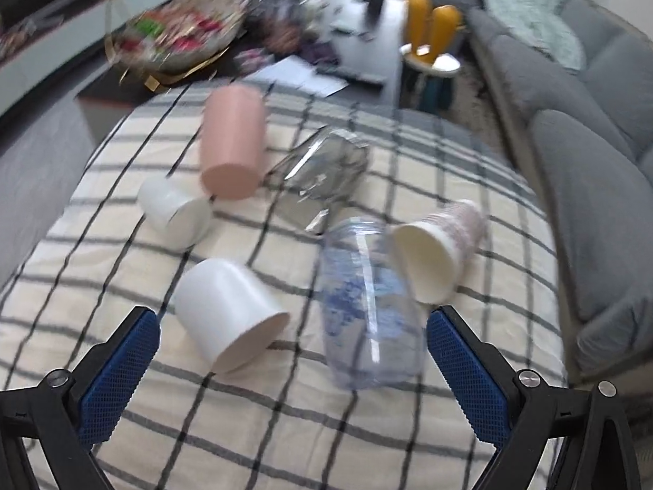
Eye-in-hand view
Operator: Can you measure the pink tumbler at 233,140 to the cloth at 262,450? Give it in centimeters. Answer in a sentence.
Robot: The pink tumbler at 233,140 and the cloth at 262,450 sit about 26.3 cm from each other.
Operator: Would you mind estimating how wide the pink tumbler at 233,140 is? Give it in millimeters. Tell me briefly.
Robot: The pink tumbler at 233,140 is approximately 64 mm in width.
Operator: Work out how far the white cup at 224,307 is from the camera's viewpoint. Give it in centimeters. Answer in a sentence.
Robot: From the lens, the white cup at 224,307 is about 19.6 cm away.
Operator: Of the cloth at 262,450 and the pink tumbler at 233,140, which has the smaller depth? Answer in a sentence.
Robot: Between the cloth at 262,450 and the pink tumbler at 233,140, the one that comes first in depth is the cloth.
